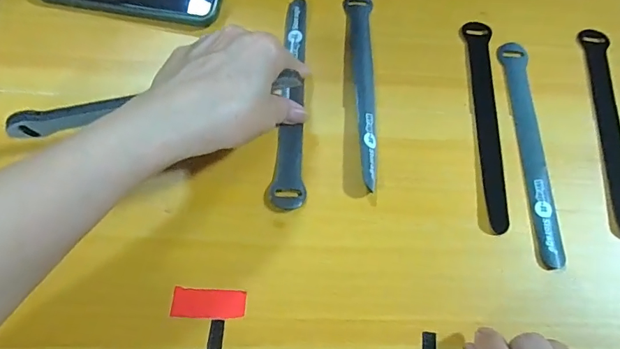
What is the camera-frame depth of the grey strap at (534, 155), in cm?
35.1
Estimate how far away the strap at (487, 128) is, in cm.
36.2
